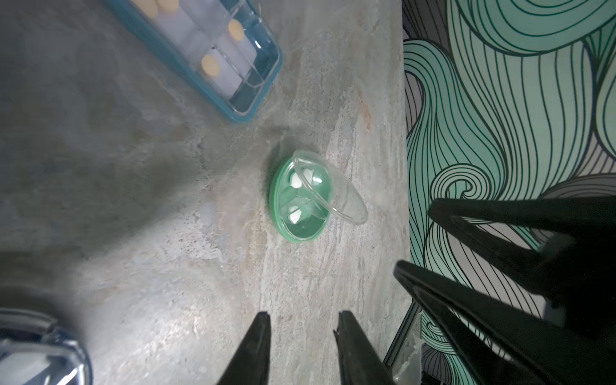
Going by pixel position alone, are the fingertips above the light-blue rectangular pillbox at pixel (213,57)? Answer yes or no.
no
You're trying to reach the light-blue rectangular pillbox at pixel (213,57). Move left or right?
left
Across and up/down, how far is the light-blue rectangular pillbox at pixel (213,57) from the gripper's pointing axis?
left by 2.3 in / up by 3.9 in
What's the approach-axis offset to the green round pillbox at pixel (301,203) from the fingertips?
4.0 in
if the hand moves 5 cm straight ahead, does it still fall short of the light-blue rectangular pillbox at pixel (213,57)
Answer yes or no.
yes
